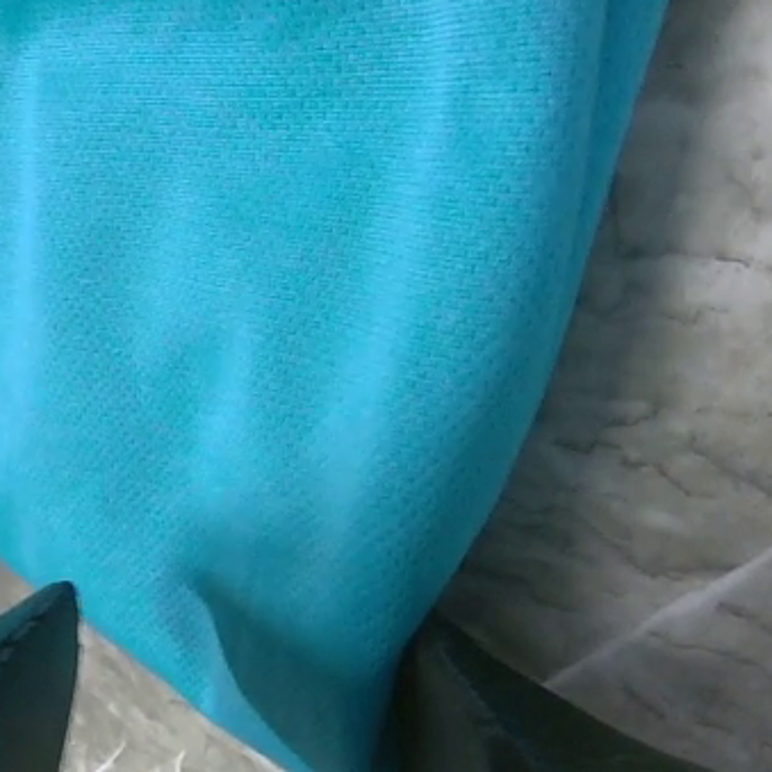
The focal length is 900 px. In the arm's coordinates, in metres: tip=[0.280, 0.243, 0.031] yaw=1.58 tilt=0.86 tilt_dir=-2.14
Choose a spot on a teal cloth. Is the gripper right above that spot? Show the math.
Teal cloth: pixel (183, 253)
Going straight down, the gripper lands at: (227, 605)
Offset right in the image ≈ -0.007 m
Offset up in the image ≈ 0.057 m
Image right, in the arm's axes = (cos(yaw), sin(yaw)) = (cos(1.58), sin(1.58)) = (-0.009, 1.000)
Image up, in the arm's axes = (-sin(yaw), cos(yaw)) = (-1.000, -0.009)
Move = offset right × image right + offset up × image up = -0.007 × (-0.009, 1.000) + 0.057 × (-1.000, -0.009) = (-0.057, -0.008) m
Target = tip + move = (0.280, 0.243) + (-0.057, -0.008) = (0.223, 0.235) m
Distance to move = √((-0.057)² + (-0.008)²) = 0.058 m
Lined up (within 0.02 m)? 0.058 ≥ 0.02, so no
